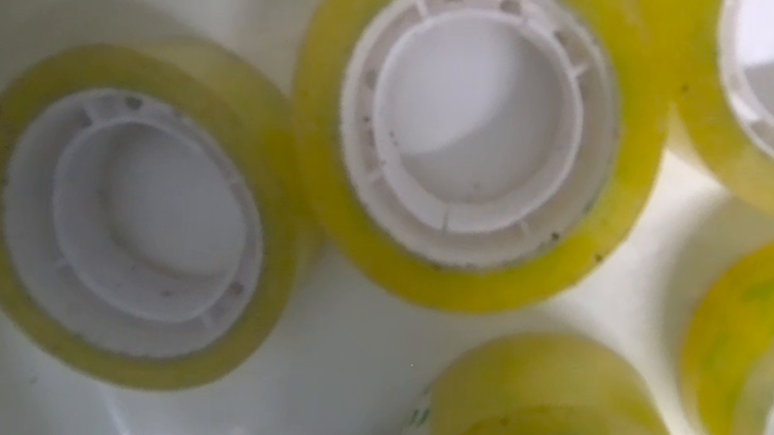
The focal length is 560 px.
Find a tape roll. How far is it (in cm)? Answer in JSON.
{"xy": [143, 230], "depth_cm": 9.7}
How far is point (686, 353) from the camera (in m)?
0.10
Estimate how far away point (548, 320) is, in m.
0.10
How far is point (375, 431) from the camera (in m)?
0.10
